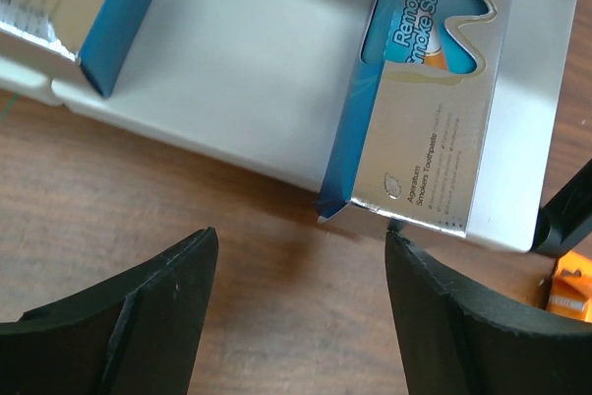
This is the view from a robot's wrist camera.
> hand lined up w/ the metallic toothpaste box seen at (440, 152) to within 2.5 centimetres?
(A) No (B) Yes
A
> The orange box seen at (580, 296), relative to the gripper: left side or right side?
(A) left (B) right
B
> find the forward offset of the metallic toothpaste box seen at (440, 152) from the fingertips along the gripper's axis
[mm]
20 millimetres
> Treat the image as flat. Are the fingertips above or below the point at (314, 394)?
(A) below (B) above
B
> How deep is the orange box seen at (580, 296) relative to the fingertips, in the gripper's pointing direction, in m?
0.008 metres
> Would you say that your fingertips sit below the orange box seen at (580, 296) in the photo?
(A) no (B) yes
A
